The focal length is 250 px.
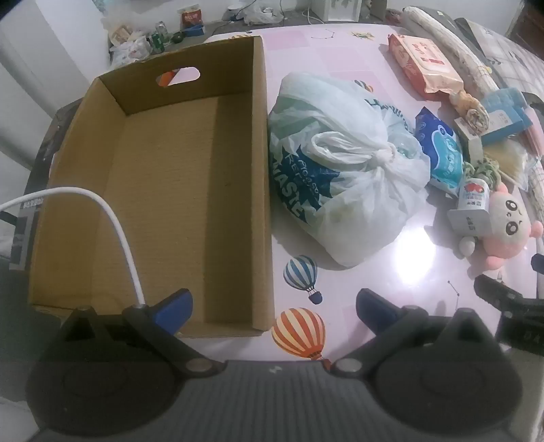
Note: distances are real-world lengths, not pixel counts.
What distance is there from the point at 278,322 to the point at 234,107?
1.036ft

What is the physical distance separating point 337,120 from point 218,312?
0.240m

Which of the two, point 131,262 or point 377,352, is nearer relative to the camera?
point 377,352

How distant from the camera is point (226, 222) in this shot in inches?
11.90

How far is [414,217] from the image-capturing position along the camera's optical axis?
11.87 inches

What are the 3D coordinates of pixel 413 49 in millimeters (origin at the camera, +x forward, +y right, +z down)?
(359, 290, -380)

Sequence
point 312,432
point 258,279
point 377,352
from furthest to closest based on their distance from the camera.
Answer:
point 258,279
point 377,352
point 312,432

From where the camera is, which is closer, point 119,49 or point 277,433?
point 277,433

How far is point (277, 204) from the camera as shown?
314 mm

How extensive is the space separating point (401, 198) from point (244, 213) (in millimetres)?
182

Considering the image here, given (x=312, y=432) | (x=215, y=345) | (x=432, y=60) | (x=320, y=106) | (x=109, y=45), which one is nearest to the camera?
(x=312, y=432)

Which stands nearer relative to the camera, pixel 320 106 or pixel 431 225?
pixel 320 106

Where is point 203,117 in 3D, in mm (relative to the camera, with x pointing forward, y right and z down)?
(358, -109, -181)

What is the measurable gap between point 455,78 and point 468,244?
343mm

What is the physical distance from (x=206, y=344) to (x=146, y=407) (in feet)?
0.824

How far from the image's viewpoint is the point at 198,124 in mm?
354

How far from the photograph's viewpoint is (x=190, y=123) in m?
0.355

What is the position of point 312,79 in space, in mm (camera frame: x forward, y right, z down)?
(246, 44, -174)

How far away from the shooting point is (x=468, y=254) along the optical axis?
270 mm

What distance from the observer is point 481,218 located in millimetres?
239

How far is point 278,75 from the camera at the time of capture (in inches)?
15.64

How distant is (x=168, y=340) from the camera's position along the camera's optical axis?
7.2 cm

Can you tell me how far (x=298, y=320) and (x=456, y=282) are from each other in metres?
0.220
